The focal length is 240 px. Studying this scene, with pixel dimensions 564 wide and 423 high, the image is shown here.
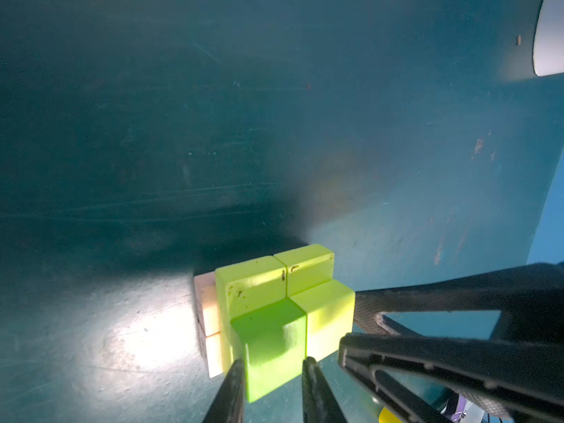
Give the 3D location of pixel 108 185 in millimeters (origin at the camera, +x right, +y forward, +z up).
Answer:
(-69, 91, 9)

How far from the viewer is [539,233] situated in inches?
17.03

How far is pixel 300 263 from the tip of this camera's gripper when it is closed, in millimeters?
43

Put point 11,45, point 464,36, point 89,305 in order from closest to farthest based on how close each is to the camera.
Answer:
1. point 11,45
2. point 89,305
3. point 464,36

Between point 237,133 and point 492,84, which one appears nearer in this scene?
point 237,133

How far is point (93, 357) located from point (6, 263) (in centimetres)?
5.0

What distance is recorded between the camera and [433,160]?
8.24 inches

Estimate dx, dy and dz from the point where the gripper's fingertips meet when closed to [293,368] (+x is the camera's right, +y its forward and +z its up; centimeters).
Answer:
(0.9, 1.4, -1.0)

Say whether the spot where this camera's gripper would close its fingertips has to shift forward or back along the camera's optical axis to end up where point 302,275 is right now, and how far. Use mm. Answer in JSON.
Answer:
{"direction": "forward", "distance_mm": 26}

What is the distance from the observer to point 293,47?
0.397 feet

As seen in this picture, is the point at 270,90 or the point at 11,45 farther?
the point at 270,90

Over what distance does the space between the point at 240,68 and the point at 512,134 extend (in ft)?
1.07

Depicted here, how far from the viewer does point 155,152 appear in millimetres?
98

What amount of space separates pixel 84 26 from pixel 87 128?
0.099 ft

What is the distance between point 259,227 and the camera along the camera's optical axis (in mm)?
132

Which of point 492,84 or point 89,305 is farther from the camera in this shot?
point 492,84

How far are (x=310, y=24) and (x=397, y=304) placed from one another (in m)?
0.14

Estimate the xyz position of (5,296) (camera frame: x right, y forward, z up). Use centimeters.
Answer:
(-10.1, 8.1, -2.9)

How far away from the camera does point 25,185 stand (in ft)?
0.26

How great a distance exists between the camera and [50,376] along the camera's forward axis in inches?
3.62

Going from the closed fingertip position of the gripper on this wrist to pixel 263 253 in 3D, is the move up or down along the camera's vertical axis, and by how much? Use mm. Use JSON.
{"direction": "up", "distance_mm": 34}

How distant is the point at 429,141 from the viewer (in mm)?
200

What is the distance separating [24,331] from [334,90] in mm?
177

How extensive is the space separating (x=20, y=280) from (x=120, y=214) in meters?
0.04

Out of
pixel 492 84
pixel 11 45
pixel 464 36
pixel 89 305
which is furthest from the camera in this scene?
pixel 492 84

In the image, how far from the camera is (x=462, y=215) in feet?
0.86

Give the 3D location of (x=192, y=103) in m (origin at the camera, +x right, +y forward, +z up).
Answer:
(-0.038, 0.102, 0.042)
